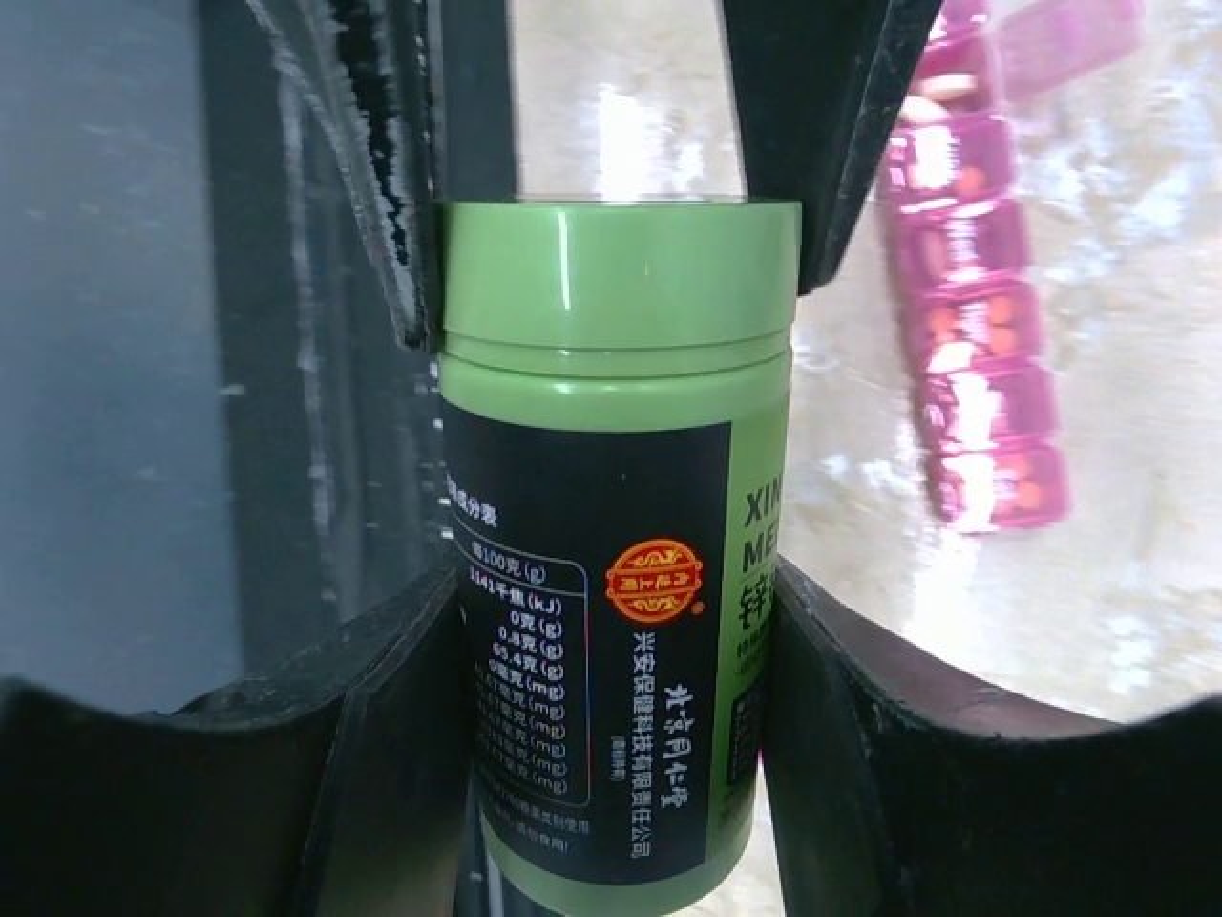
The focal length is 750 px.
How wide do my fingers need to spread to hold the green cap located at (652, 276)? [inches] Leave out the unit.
0.6
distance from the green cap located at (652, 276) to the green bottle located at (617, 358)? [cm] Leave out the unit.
0.9
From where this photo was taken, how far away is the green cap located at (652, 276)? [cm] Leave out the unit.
7.9
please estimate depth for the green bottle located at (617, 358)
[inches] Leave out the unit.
3.2
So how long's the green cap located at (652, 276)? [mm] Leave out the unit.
42
